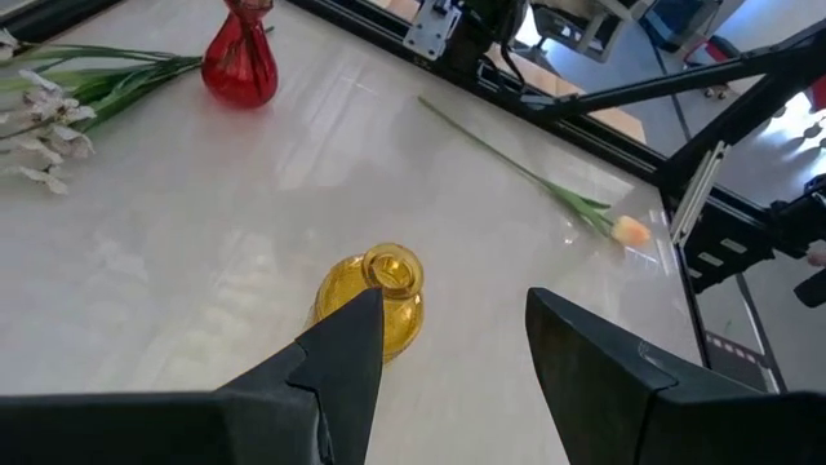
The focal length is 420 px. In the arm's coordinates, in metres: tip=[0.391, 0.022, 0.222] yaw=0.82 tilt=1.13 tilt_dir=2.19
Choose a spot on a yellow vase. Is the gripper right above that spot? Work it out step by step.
Yellow vase: pixel (404, 315)
Going straight down, the gripper lands: below the image
Error right in the image ≈ 0.026 m
Error up in the image ≈ 0.065 m
Image right, in the arm's axes = (cos(yaw), sin(yaw)) = (cos(0.82), sin(0.82)) = (0.682, 0.731)
Image up, in the arm's axes = (-sin(yaw), cos(yaw)) = (-0.731, 0.682)
Move = error right × image right + error up × image up = 0.026 × (0.682, 0.731) + 0.065 × (-0.731, 0.682) = (-0.030, 0.063) m
New position = tip + move = (0.391, 0.022) + (-0.030, 0.063) = (0.361, 0.085) m
Length of the move = √((-0.030)² + 0.063²) = 0.070 m
Lined up (within 0.02 m)? 0.070 ≥ 0.02, so no
